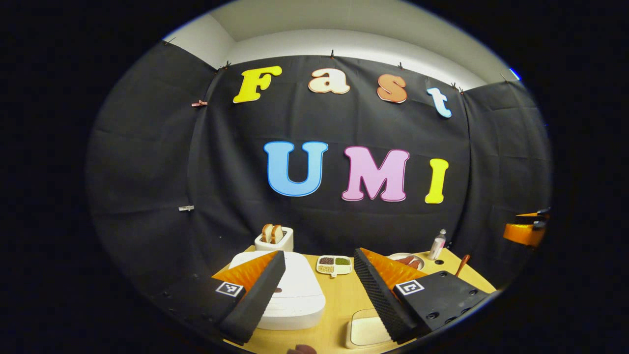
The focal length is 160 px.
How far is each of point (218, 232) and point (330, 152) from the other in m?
0.84

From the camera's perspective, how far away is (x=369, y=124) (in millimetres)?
730

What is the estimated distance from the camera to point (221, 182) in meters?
0.77

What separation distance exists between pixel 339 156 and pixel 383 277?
0.70 m

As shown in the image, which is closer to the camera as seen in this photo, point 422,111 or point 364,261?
point 364,261

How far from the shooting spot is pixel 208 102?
2.448ft

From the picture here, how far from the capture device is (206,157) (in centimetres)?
76.4

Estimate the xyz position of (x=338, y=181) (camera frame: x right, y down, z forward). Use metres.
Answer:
(0.114, 0.005, 0.753)

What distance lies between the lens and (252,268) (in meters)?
0.10

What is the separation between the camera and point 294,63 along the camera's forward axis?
2.391 ft

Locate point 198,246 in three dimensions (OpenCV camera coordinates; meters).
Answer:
(-0.754, 0.483, 0.725)

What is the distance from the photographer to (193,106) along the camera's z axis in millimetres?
663

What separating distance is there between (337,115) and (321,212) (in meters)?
0.57

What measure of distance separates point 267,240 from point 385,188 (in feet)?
2.03

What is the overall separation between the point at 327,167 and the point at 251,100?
62.3cm

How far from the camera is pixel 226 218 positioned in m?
0.78

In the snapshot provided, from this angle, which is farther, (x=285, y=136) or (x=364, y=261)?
(x=285, y=136)

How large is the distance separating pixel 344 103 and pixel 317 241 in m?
0.84

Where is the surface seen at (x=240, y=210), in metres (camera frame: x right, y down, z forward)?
(-0.408, 0.185, 0.777)

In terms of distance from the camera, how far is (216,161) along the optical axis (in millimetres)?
767
